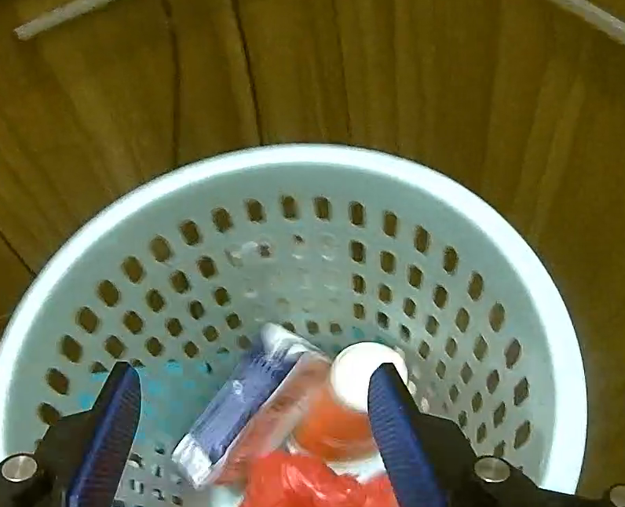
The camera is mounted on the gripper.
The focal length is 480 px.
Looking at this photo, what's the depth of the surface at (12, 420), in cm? 18.9 cm
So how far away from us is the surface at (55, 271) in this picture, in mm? 236 mm
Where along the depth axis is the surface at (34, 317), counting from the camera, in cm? 22.0 cm
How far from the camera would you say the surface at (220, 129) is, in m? 0.461 m
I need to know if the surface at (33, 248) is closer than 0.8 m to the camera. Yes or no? yes
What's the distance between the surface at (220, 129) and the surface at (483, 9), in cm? 27.2 cm
